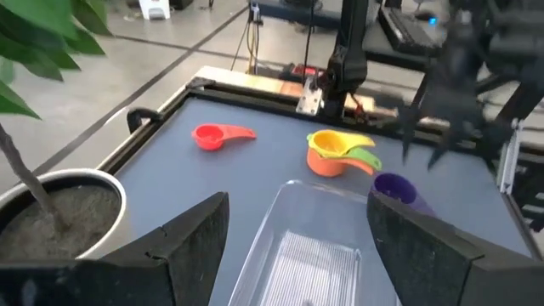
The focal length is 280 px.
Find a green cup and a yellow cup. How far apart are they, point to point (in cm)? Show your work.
Green cup: at (365, 157), depth ~ 49.4 cm
Yellow cup: at (333, 141), depth ~ 51.6 cm
Difference across the image ~ 6.1 cm
Depth difference = 51.6 - 49.4 = 2.2 cm
Total distance = sqrt(difference across the image**2 + depth difference**2) = sqrt(6.1**2 + 2.2**2) = 6.5 cm
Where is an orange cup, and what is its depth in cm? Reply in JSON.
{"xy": [327, 161], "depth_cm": 49.8}
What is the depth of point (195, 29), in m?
3.475
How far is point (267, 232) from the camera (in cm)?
36.4
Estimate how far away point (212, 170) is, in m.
0.522
